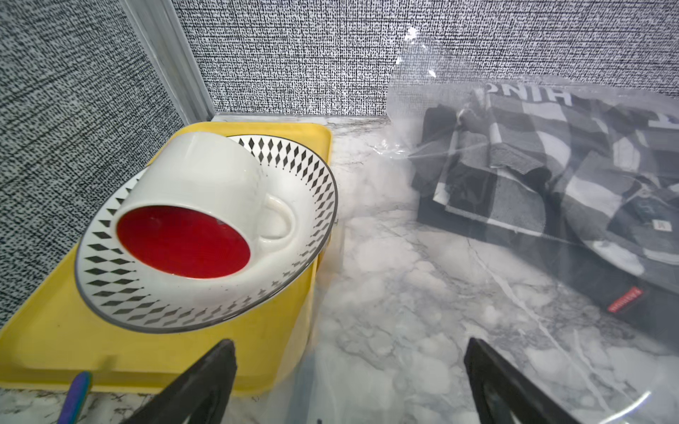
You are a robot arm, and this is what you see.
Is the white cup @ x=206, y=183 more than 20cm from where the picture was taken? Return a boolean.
False
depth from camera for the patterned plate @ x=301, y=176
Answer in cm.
Depth: 25.3cm.
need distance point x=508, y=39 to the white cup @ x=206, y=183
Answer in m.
It's about 0.447m.
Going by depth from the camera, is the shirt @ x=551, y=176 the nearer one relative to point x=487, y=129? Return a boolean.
True
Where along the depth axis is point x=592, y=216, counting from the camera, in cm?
18.3cm, roughly.
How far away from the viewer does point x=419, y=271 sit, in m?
Close to 0.209m.
